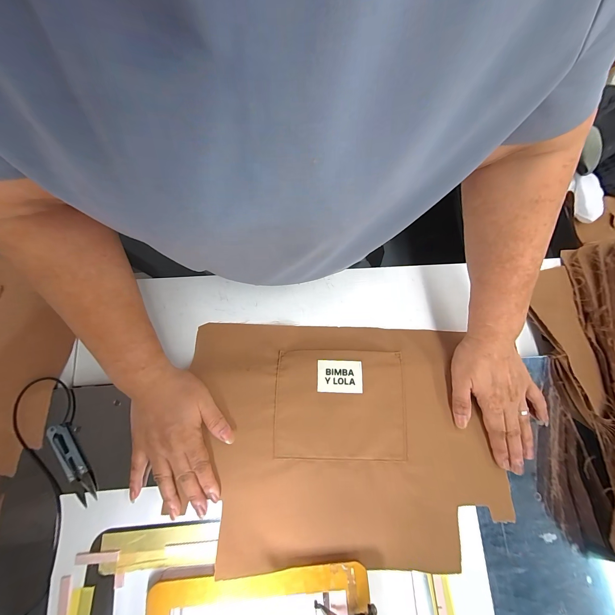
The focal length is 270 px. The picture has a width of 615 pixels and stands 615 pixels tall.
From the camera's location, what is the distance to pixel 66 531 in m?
0.310

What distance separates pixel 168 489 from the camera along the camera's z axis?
31.3 cm

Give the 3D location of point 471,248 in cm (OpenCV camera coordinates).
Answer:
(19.7, -7.1, 32.1)

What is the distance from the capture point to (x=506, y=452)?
0.331 m

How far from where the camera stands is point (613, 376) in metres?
0.342

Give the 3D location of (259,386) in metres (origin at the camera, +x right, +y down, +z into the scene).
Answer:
(-0.063, 0.104, 0.352)

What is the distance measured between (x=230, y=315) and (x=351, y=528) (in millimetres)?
309

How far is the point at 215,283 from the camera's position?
40.4cm

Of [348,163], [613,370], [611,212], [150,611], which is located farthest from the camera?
[611,212]

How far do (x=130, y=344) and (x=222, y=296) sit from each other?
14.1 centimetres

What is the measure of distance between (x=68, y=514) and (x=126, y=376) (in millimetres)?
189

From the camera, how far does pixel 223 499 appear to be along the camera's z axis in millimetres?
319

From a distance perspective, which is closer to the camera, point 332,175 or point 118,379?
point 332,175

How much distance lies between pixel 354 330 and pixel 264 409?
164 millimetres

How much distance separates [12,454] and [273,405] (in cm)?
32.1

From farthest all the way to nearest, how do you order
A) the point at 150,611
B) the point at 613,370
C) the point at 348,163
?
1. the point at 613,370
2. the point at 150,611
3. the point at 348,163

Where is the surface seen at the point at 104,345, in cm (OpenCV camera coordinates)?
(-21.2, 4.0, 27.9)

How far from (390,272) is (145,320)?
1.120ft

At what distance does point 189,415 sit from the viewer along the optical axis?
317 mm

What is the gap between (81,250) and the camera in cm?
25.6

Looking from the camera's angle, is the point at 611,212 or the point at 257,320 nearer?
the point at 257,320

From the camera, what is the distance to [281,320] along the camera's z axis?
15.53 inches

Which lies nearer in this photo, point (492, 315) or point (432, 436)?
point (492, 315)
